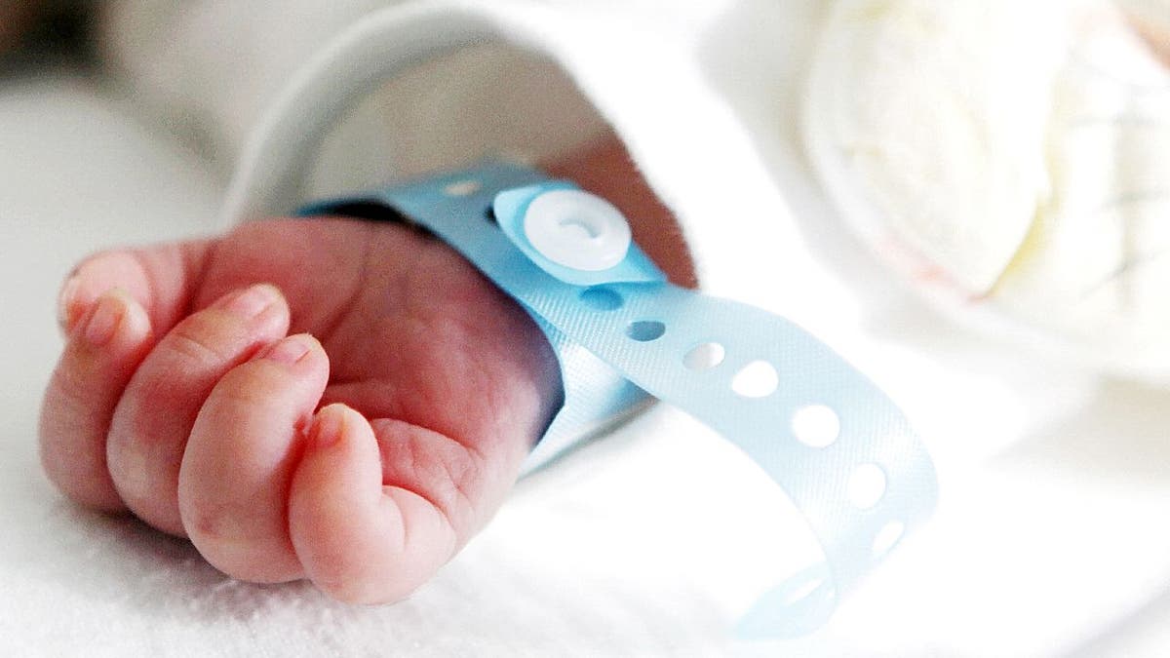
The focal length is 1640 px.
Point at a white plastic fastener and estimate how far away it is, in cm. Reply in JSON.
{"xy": [577, 230], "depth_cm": 19.8}
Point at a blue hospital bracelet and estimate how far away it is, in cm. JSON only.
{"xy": [690, 367], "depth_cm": 18.9}
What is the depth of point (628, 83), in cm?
20.5
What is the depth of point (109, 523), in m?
0.18
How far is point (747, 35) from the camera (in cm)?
22.0
